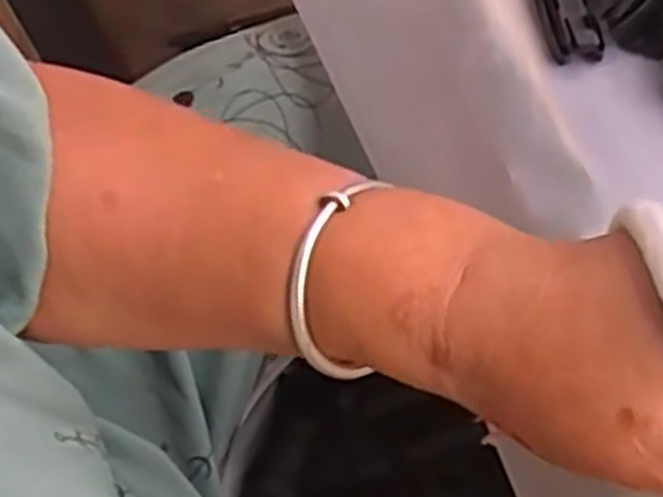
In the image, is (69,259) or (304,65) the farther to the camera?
(304,65)

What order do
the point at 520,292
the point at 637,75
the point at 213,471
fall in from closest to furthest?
the point at 520,292 < the point at 637,75 < the point at 213,471

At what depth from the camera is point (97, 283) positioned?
0.287 meters

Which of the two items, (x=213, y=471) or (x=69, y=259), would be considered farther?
(x=213, y=471)

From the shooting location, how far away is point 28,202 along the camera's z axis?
274 millimetres

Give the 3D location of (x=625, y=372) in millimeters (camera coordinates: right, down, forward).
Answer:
(68, 28, 203)

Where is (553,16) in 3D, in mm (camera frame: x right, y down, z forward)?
(92, -96, 377)

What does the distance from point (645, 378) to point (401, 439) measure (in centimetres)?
29.9

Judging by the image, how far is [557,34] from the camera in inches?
14.63

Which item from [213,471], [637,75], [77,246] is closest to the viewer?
[77,246]

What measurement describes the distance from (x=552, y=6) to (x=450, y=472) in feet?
0.782

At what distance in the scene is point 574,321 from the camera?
211mm

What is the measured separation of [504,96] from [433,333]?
6.69 inches

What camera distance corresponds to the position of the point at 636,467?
8.15 inches

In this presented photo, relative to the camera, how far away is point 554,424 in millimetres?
213

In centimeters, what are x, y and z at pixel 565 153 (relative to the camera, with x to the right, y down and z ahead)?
(9.1, -3.7, 34.8)

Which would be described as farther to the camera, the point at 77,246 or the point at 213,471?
the point at 213,471

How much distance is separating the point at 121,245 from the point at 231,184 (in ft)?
0.114

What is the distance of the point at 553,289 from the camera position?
219 millimetres

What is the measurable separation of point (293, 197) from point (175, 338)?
2.56 inches

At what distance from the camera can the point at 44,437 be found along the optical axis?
10.56 inches

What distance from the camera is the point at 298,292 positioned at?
25.3 cm
